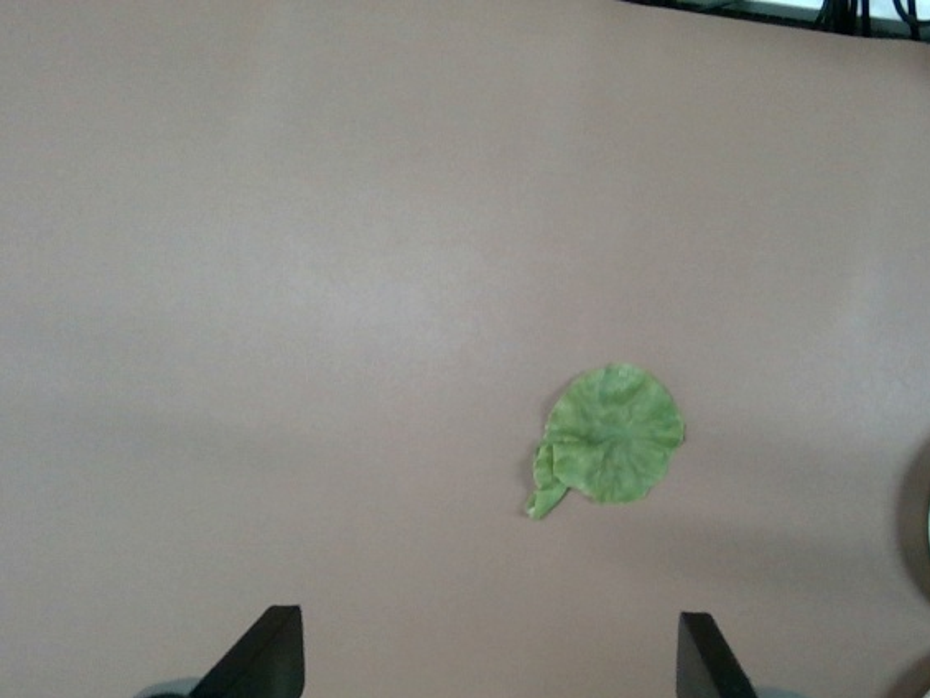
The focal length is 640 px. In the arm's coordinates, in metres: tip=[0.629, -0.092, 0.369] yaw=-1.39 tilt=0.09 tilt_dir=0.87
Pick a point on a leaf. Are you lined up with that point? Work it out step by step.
Leaf: at (616, 423)
Spot straight below the gripper: (546, 467)
Error right in the picture ≈ 0.059 m
Error up in the picture ≈ 0.036 m
Picture right, in the arm's axes = (cos(yaw), sin(yaw)) = (cos(-1.39), sin(-1.39)) = (0.180, -0.984)
Picture up, in the arm's axes = (-sin(yaw), cos(yaw)) = (0.984, 0.180)
Move = error right * picture right + error up * picture up = 0.059 * (0.180, -0.984) + 0.036 * (0.984, 0.180) = (0.046, -0.052) m
Goal = tip + move = (0.629, -0.092) + (0.046, -0.052) = (0.675, -0.144) m
Distance to move = sqrt(0.046^2 + (-0.052)^2) = 0.069 m
Lined up (within 0.02 m)? 0.069 >= 0.02, so no
